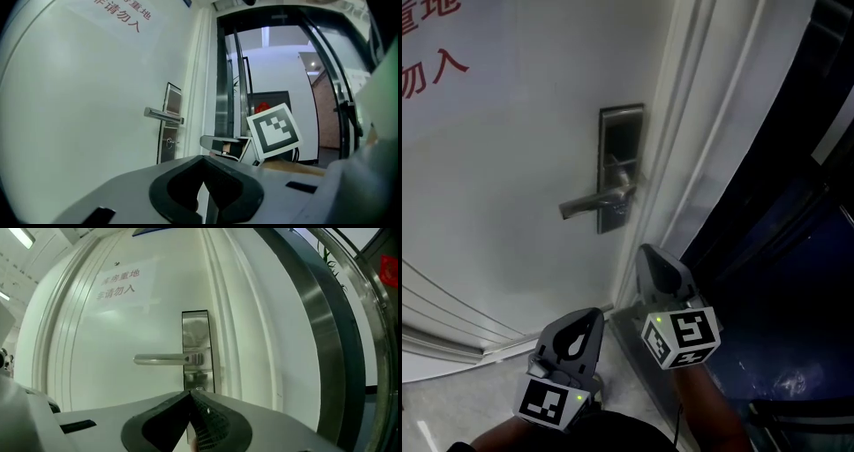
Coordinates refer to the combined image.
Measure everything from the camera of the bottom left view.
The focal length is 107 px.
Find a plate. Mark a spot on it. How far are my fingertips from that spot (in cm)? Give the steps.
Where the fingertips would meet: at (179, 388), depth ≈ 10.7 cm
Plate: at (196, 346), depth ≈ 24.1 cm
Forward = object depth - fingertip depth = 24.1 - 10.7 = 13.4 cm
Right of the fingertips ≈ 3.0 cm
Down from the fingertips ≈ -3.6 cm
Distance = sqrt(forward^2 + right^2 + down^2) = sqrt(13.4^2 + 3.0^2 + (-3.6)^2) = 14.2 cm
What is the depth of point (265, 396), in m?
0.158
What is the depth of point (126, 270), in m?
0.350
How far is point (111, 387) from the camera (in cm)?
23.8
